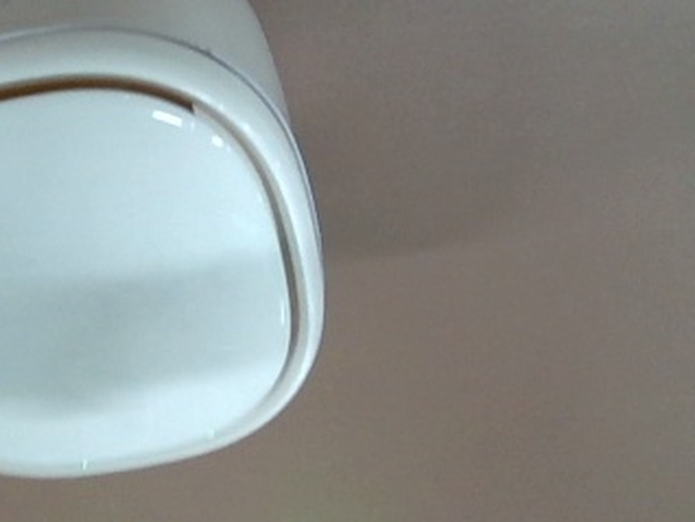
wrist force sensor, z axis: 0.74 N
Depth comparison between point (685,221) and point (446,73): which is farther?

point (685,221)

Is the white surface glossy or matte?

Glossy, with small bright highlights

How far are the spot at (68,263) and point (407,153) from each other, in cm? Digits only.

18.5

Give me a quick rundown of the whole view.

A smooth white object with rounded corners fills the left side and is cut off by the frame edge. The rest is a plain, blurry brownish-grey background with nothing else distinct on it.

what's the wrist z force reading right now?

0.74 N

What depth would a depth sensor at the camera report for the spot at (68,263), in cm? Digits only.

20.4

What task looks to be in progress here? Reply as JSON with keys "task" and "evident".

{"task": null, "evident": false}

